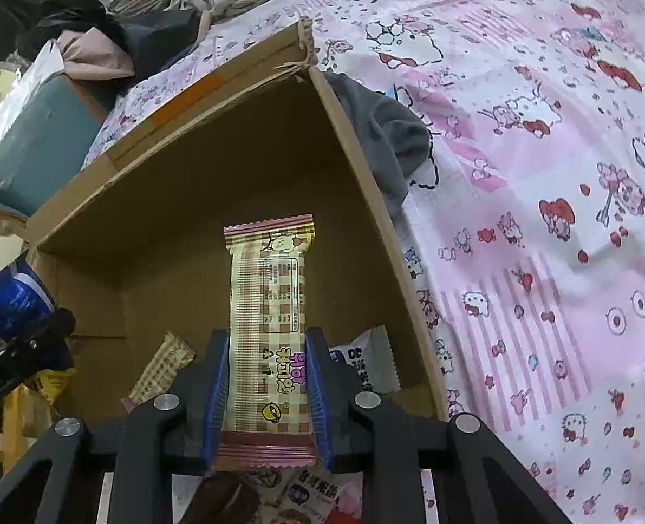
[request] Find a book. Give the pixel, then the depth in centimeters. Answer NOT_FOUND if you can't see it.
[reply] NOT_FOUND
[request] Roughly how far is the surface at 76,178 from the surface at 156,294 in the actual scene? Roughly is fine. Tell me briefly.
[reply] Best guess: 17 cm.
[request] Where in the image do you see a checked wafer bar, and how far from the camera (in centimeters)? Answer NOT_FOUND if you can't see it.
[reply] 269,311, 12 cm
